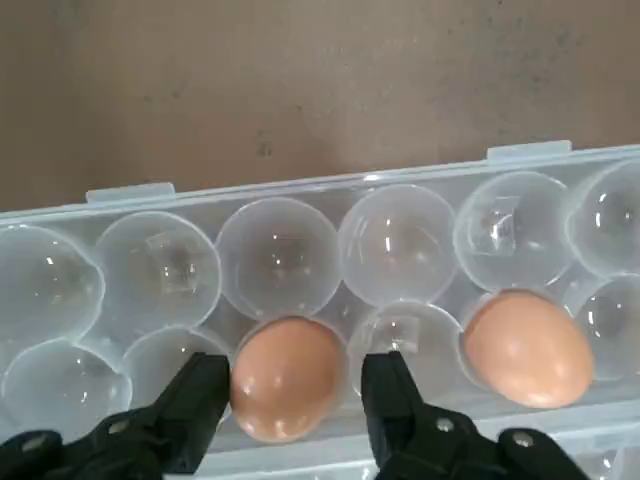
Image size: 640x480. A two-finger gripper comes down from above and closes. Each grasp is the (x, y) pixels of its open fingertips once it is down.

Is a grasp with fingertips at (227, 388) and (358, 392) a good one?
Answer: Yes

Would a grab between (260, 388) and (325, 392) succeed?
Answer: No

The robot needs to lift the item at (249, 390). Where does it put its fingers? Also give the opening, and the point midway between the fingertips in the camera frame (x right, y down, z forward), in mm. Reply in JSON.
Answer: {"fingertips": [[265, 292], [343, 405]], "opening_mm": 58, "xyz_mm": [-7, 43, 156]}

